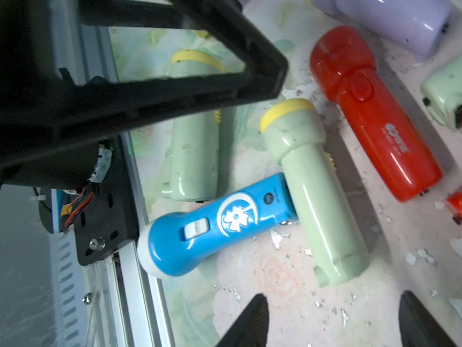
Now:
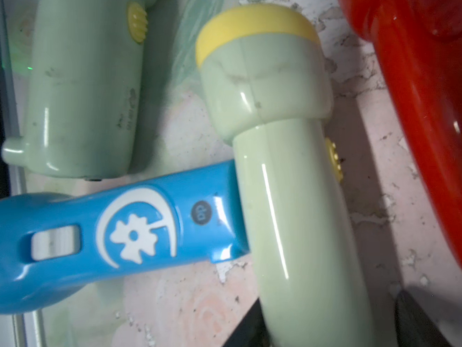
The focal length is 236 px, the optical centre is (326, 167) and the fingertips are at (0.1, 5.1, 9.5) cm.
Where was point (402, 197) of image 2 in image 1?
[369, 177]
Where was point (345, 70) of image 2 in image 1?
[330, 118]
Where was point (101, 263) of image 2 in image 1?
[220, 235]
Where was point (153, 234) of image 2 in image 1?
[245, 214]
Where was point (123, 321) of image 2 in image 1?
[219, 288]
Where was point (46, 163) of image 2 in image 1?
[181, 193]
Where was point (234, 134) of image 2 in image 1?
[281, 157]
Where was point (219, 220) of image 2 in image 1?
[278, 200]
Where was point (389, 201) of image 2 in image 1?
[363, 181]
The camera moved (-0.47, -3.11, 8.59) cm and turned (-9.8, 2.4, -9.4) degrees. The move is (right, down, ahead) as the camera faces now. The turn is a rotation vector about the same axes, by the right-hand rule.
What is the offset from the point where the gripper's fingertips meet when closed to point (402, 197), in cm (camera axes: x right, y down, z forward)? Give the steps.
Match in image 1: (369, 177)
Lens distortion: small
Corrected for the turn = (369, 177) rotated by (9.8, -2.4, 9.4) degrees = (360, 143)
Parallax in y = 143 − 197 = -54 px
Pixels from centre = 143 − 167 = -24 px
Depth = (focal length × move down − pixels from centre × move ahead) / parallax = (236 × (-3.11) − (-24) × 8.59) / (-54) = (-733.96 − (-206.16)) / (-54) = -527.8 / (-54) = 9.8 cm
Right of the camera ≈ 3.1 cm
Down from the camera ≈ 1.1 cm
From the fingertips = (right, down, depth) − fingertips = (3.1, 1.1, 9.8) − (0.1, 5.1, 9.5) = (3.0, -4.0, 0.3) cm
Between the fingers? no
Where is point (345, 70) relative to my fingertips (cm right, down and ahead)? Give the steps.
Match in image 1: (330, 118)
Lens distortion: small, but non-square pixels can throw off triangulation
Depth by eye ≈ 11.0 cm
Right of the camera ≈ 0.9 cm
Down from the camera ≈ -4.2 cm
From the fingertips = (right, down, depth) − fingertips = (0.9, -4.2, 11.0) − (0.1, 5.1, 9.5) = (0.8, -9.3, 1.5) cm
Between the fingers? no
